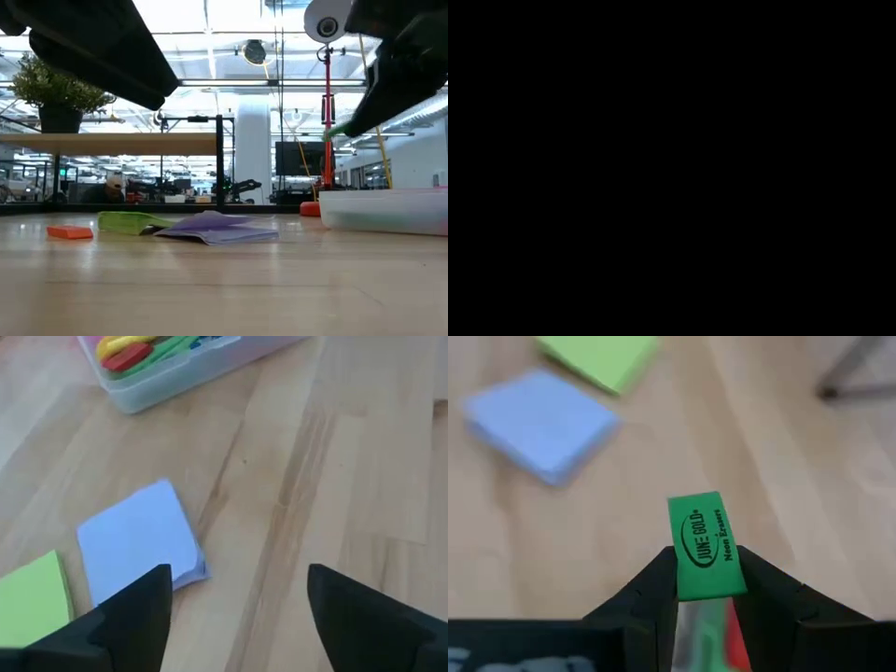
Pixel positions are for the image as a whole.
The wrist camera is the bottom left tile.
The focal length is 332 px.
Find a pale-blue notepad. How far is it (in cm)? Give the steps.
Position in the image: (139, 541)
Edge pixels: (83, 567), (190, 527)
Apparent span = sqrt((190 - 83)**2 + (567 - 527)**2) = 114 px
Actual span ~ 7.7 cm
Depth = focal length * actual span / apparent span = 332 * 7.7 / 114 = 22.4 cm
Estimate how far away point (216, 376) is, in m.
0.301
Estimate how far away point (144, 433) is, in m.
0.280
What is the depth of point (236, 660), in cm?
18.0
